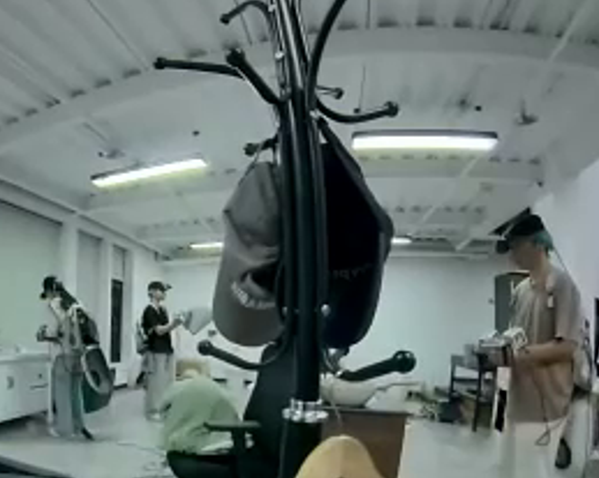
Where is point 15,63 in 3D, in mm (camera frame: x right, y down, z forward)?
(-1779, -1414, 1923)

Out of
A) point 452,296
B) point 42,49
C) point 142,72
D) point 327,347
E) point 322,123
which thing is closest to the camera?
point 327,347

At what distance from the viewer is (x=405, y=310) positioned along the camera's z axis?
217.12 inches

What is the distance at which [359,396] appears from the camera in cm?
161.8

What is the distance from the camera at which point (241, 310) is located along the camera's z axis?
1.675 ft

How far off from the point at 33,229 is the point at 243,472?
3.821 metres

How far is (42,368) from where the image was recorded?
2.741 meters

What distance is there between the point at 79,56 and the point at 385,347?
5.078 meters

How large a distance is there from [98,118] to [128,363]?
10.961ft

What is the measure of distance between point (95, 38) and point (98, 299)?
339.4 cm

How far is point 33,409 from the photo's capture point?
250.2 cm

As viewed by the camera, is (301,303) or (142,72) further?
(142,72)

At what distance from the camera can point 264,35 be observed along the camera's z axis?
7.849ft

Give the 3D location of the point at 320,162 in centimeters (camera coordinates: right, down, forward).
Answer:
(2.8, -9.5, 48.0)

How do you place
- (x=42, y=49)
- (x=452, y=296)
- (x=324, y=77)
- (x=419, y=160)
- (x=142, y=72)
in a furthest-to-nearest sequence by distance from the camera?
1. (x=452, y=296)
2. (x=419, y=160)
3. (x=324, y=77)
4. (x=142, y=72)
5. (x=42, y=49)

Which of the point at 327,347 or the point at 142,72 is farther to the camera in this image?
the point at 142,72

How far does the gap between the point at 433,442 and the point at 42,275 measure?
16.273ft

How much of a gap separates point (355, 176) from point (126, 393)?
16.611ft

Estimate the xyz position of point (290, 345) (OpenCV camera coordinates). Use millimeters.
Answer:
(-7, 130, 441)

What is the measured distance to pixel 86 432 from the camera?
8.192ft

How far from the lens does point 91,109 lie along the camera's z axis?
239.9 centimetres

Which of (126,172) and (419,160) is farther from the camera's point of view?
(419,160)

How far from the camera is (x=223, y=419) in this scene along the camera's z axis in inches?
66.81
